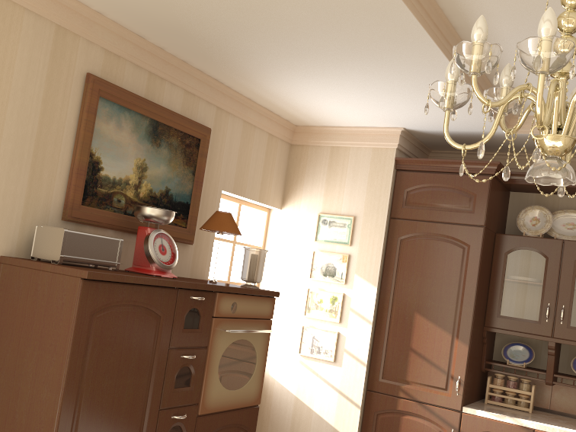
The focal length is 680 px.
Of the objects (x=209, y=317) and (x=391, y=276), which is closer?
(x=209, y=317)

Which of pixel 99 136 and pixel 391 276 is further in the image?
pixel 391 276

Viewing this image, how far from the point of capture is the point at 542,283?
423 centimetres

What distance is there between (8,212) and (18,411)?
0.80m

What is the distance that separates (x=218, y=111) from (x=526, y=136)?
1873mm

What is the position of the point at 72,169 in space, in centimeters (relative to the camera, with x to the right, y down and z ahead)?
(-98, -21, 302)

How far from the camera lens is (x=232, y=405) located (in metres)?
3.50

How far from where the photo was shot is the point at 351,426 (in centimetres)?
431

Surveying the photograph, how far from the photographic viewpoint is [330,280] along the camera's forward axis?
14.8ft

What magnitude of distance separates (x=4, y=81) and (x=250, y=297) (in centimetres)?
162

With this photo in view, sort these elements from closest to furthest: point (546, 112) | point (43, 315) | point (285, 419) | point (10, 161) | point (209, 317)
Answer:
point (546, 112)
point (43, 315)
point (10, 161)
point (209, 317)
point (285, 419)

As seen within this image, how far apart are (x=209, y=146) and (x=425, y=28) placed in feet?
5.33

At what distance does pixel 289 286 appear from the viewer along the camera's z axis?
4662mm

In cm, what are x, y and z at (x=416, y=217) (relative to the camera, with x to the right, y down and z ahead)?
(82, 1, 435)

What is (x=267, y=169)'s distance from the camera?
4569 millimetres

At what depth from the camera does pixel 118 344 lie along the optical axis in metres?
2.72

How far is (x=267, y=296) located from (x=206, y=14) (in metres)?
1.60

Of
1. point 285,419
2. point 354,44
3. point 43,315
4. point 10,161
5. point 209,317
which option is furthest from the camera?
point 285,419

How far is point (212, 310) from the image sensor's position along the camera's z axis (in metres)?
3.28

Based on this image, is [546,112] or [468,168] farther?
[468,168]

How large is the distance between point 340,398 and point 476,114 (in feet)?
6.41

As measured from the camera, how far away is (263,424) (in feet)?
15.1

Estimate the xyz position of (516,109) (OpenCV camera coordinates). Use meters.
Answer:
(0.53, -0.25, 1.59)
